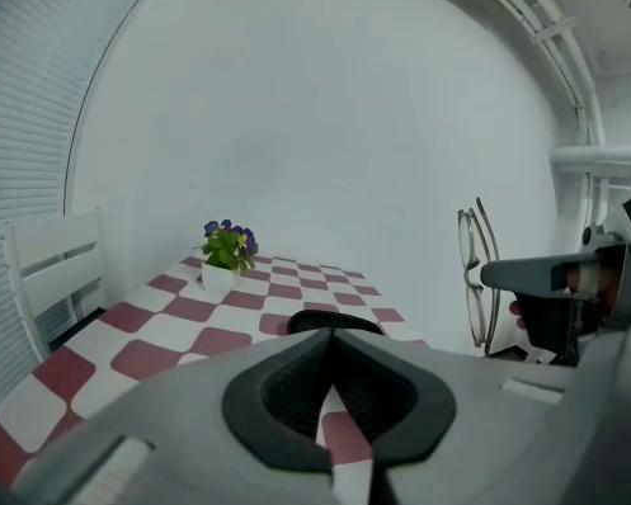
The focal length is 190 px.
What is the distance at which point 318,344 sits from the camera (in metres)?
0.094

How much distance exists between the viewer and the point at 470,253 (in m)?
0.156

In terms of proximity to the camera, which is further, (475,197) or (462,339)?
(462,339)

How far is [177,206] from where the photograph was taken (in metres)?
0.632

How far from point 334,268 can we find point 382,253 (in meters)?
0.227

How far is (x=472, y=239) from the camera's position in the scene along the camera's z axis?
158 mm

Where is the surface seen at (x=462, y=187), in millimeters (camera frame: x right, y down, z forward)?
(743, -325, 779)

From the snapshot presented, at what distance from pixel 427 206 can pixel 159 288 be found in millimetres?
980

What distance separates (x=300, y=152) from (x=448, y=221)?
76.9cm

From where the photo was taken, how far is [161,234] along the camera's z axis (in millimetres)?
649

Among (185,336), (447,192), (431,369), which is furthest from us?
(447,192)

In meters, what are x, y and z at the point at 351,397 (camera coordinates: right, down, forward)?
(0.017, 0.078, 0.089)

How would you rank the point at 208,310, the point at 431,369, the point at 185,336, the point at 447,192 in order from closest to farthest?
the point at 431,369 → the point at 185,336 → the point at 208,310 → the point at 447,192

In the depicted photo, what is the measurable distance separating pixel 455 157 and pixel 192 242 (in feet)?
4.033

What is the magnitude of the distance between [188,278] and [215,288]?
3.80 inches

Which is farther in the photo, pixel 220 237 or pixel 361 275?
pixel 361 275

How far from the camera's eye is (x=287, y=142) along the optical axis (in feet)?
2.064

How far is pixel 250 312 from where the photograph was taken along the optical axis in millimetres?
358

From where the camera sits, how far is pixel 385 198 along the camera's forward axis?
2.421 ft

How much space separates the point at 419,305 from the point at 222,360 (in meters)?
1.047

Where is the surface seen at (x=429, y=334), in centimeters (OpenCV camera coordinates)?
(66.8, 50.0, 99.0)

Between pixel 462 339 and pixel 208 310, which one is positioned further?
pixel 462 339

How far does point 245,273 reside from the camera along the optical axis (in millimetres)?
520
